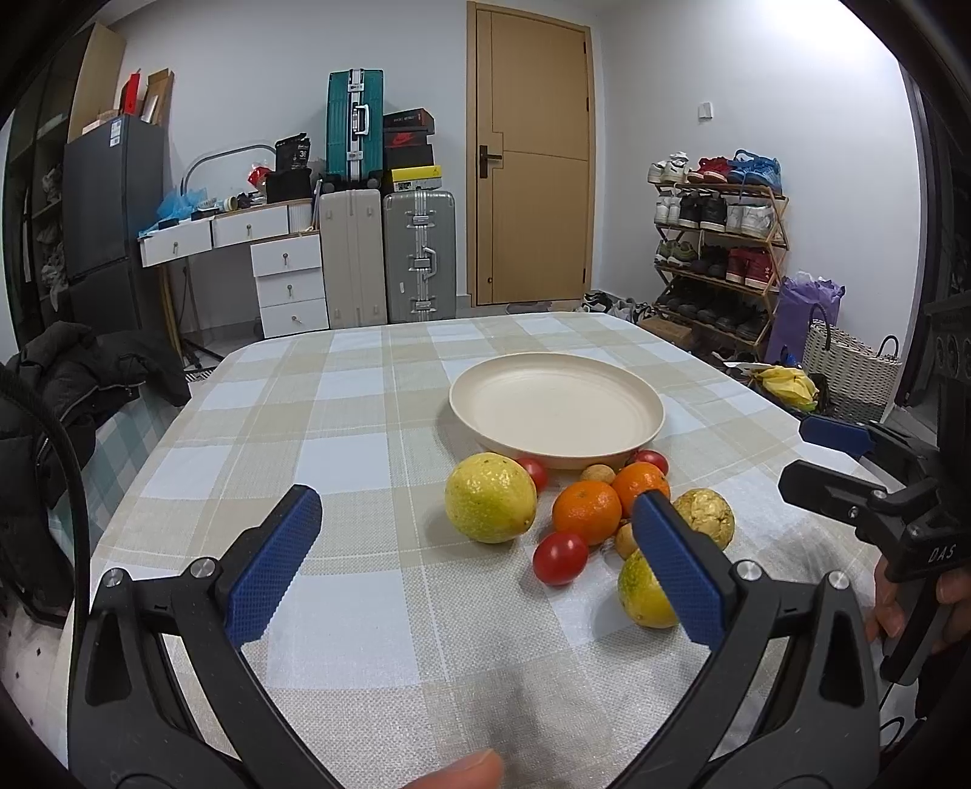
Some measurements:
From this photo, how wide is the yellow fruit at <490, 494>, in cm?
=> My estimate is 5.0 centimeters.
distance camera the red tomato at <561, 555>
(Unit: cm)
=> 17.2 centimeters or so.
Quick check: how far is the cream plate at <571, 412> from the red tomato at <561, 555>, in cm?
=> 19.1 centimeters or so.
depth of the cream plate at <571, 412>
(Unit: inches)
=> It's roughly 13.7 inches from the lens.
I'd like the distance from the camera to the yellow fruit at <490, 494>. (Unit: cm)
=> The camera is 18.9 centimeters from the yellow fruit at <490, 494>.
